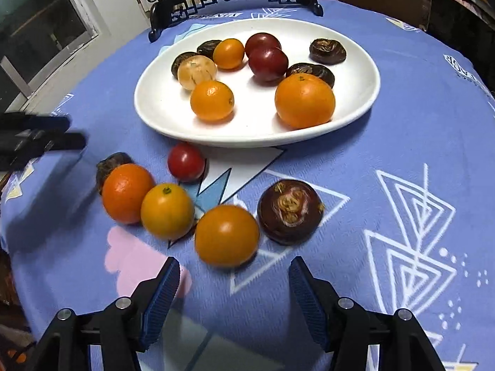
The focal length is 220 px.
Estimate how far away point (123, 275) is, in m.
0.143
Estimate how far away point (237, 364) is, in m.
0.105
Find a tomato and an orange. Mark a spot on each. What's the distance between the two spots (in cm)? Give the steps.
Tomato: at (186, 162), depth ~ 14.9 cm
Orange: at (305, 101), depth ~ 12.9 cm
Gap in the image plane ~ 9.1 cm
Depth gap = 14.9 - 12.9 = 2.0 cm
Distance = sqrt(gap in the image plane**2 + depth gap**2) = sqrt(9.1**2 + 2.0**2) = 9.3 cm
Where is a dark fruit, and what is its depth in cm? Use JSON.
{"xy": [268, 63], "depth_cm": 16.6}
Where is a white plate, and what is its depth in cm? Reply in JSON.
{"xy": [161, 100], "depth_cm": 20.5}
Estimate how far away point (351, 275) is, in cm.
11.6
